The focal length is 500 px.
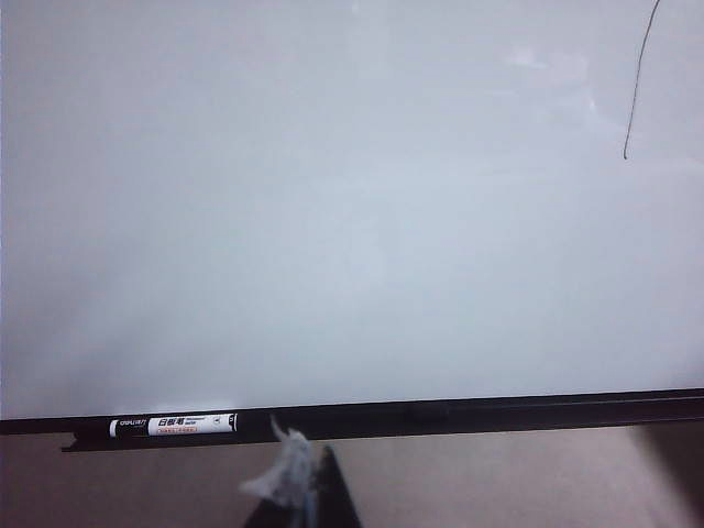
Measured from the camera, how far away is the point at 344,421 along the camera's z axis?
45.0 cm

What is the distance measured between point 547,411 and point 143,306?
36.3cm

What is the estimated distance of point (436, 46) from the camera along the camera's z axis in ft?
1.08

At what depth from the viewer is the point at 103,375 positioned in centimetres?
43.7

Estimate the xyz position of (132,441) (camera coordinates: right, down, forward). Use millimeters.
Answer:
(-200, 154, 439)

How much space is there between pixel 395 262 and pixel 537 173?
0.12 metres

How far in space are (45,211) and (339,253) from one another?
0.22 metres

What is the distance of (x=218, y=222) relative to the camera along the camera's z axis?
0.38 metres

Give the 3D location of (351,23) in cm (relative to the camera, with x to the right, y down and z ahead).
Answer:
(-0.6, -15.5, 32.1)

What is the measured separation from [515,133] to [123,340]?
1.161ft

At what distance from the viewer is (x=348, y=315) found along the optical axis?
1.374 ft

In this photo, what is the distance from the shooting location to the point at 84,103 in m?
0.34

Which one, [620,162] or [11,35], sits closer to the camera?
[11,35]

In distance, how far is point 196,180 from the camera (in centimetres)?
36.6

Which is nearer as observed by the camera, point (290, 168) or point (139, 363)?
point (290, 168)

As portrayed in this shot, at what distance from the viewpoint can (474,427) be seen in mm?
444

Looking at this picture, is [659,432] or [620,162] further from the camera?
[659,432]

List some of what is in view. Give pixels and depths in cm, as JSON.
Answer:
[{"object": "white label", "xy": [177, 425], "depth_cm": 44.4}]
